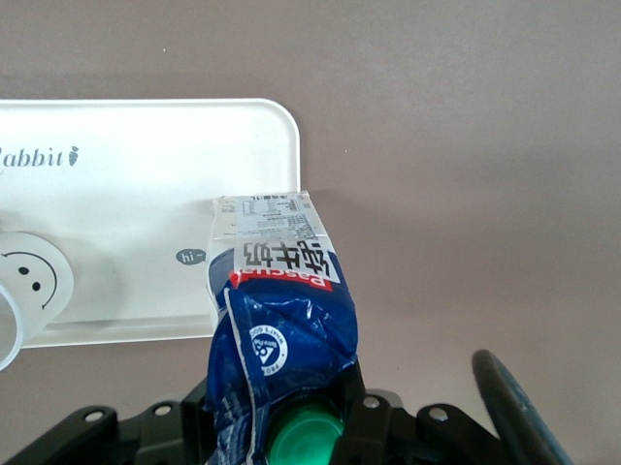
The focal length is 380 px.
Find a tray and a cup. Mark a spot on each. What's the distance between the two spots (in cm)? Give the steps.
Tray: pixel (114, 179), depth: about 32.5 cm
Cup: pixel (35, 270), depth: about 29.8 cm
Gap across the image: about 9.2 cm
Depth gap = 32.5 - 29.8 = 2.7 cm
Total distance = sqrt(gap across the image^2 + depth gap^2) = sqrt(9.2^2 + 2.7^2) = 9.6 cm
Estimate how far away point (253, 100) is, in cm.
31.9
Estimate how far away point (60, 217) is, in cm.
33.0
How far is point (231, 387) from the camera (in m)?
0.118
